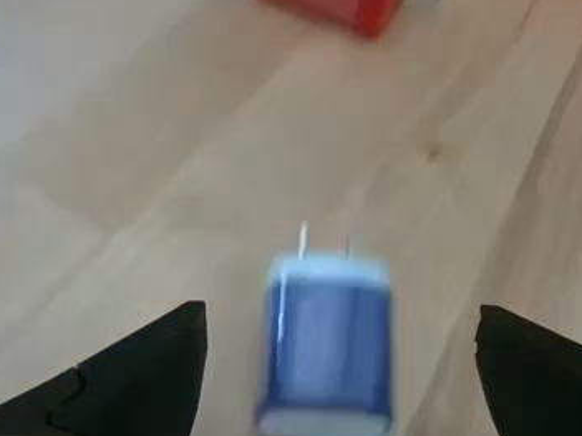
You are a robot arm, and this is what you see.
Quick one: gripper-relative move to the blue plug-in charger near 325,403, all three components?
Left by 0.3 centimetres, then down by 1.2 centimetres, then back by 0.9 centimetres.
